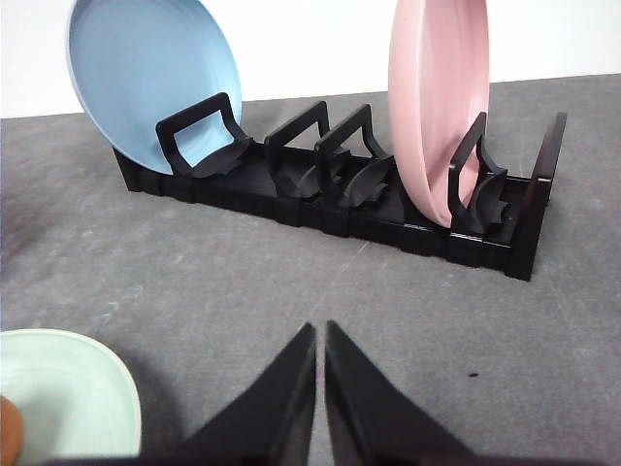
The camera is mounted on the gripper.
<question>the depth at the potato at (11,427), in inches?</question>
<answer>8.4 in</answer>
<question>How far is the spot at pixel (607,396) from me, looking through this camera, in inches?</question>
<answer>9.0 in</answer>
<question>I'd like to know which is nearer the camera: the spot at pixel (134,38) or the spot at pixel (582,412).</question>
<answer>the spot at pixel (582,412)</answer>
<question>I want the one farther from the camera, the spot at pixel (25,375) or the spot at pixel (196,249).</question>
<answer>the spot at pixel (196,249)</answer>
<question>Would you say the spot at pixel (104,51) or the spot at pixel (426,363) is farther from the camera?</question>
<answer>the spot at pixel (104,51)</answer>
